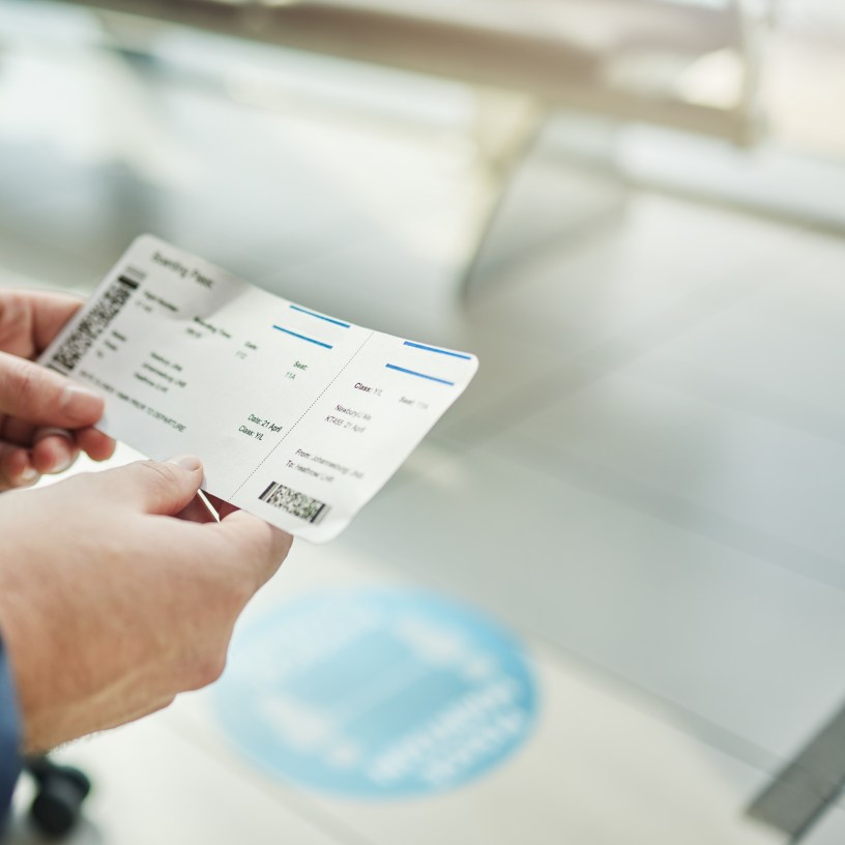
<question>Find out if the white paper ticket located at (256, 387) is farther than 200 centimetres from the camera
Options: No | Yes</question>
<answer>No</answer>
<question>How much distance separates the camera from the point at (84, 638)?
Options: 151.8 centimetres | 79.6 centimetres</question>
<answer>79.6 centimetres</answer>
<question>Work out whether the point at (271, 363) or the point at (37, 624) is the more distant one.
Options: the point at (271, 363) | the point at (37, 624)</question>
<answer>the point at (271, 363)</answer>
<question>Is it more than 170 centimetres from the camera to the point at (179, 413)?
Options: No | Yes</question>
<answer>No</answer>
<question>Compute the norm of the vector from the white paper ticket located at (256, 387) to the point at (37, 624).
Options: 11.7 centimetres | 22.9 centimetres | 44.8 centimetres | 6.0 centimetres</question>
<answer>22.9 centimetres</answer>
<question>The point at (271, 363) from the point at (84, 638), distance?
Options: 11.8 centimetres | 23.4 centimetres</question>
<answer>23.4 centimetres</answer>
